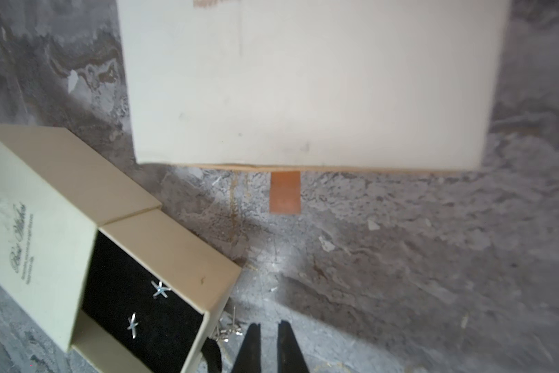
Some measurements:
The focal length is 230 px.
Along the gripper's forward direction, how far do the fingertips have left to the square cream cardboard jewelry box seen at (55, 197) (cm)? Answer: Approx. 2.5cm.
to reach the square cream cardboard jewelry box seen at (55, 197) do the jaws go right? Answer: Nope.
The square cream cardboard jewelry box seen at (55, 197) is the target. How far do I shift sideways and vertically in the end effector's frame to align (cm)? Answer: Left by 9.1cm, up by 4.7cm.
